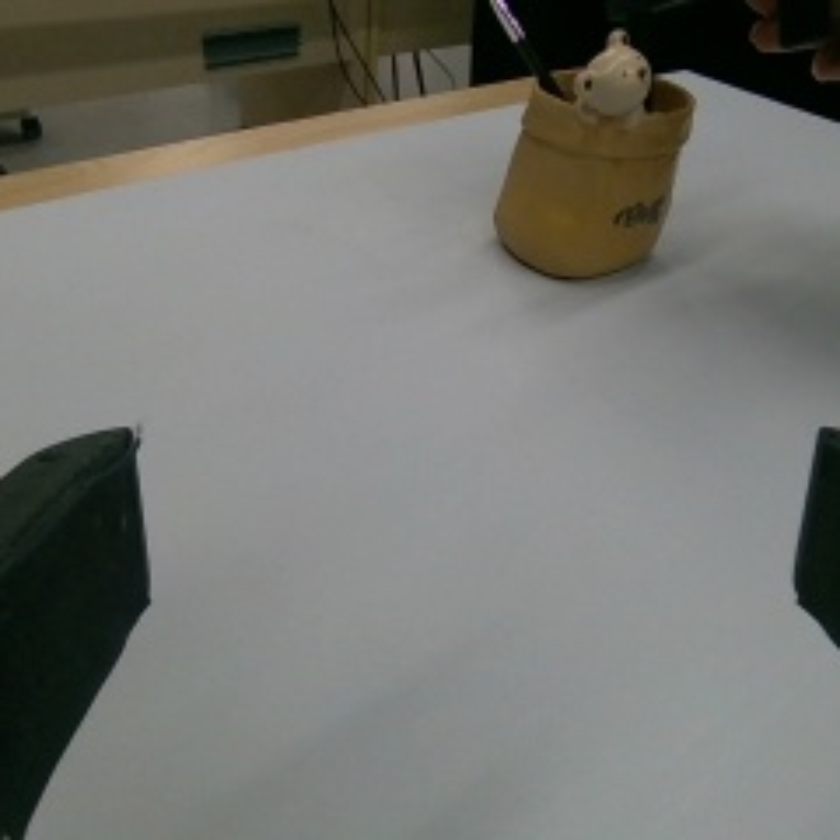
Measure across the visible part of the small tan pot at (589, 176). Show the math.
Real size ≈ 7.5 cm
Opposite edges: (516, 150), (671, 196)
Size in pixels = √((671 − 516)² + (196 − 150)²) = 162 px
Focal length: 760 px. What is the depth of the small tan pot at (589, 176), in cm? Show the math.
Distance from the camera = focal length × real size / size in pixels = 760 × 7.5 / 162 = 35.2 cm
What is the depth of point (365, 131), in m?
0.556
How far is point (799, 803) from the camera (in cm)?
17.9
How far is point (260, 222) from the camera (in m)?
0.393
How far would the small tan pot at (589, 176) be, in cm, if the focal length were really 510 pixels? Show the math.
Distance from the camera = focal length × real size / size in pixels = 510 × 7.5 / 162 = 23.6 cm
